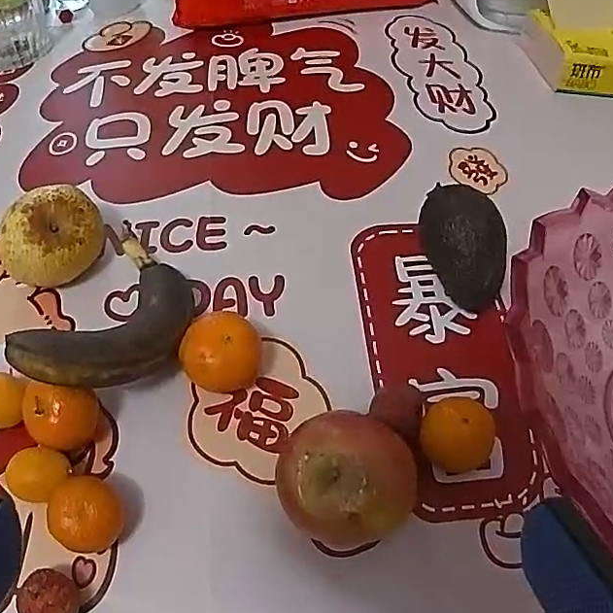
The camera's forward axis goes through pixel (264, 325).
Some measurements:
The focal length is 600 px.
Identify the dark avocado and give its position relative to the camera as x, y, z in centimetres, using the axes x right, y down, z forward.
(11.9, -5.0, 34.1)
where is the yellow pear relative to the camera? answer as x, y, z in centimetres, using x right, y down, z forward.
(-13.2, -6.2, 35.5)
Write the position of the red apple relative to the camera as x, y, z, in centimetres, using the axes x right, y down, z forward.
(3.7, 6.4, 25.9)
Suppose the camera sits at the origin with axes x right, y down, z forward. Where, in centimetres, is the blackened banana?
(-8.2, 0.6, 29.9)
